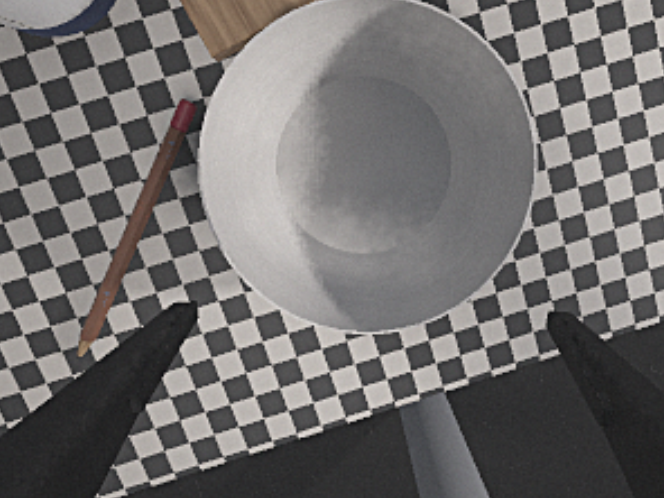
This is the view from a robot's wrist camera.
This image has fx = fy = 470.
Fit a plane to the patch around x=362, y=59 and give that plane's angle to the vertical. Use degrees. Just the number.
40
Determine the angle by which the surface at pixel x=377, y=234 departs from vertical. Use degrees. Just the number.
90
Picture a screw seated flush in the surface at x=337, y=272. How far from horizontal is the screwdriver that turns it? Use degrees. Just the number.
37
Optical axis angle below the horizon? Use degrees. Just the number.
77
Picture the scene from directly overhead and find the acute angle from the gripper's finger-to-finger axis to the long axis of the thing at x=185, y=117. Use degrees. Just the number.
65
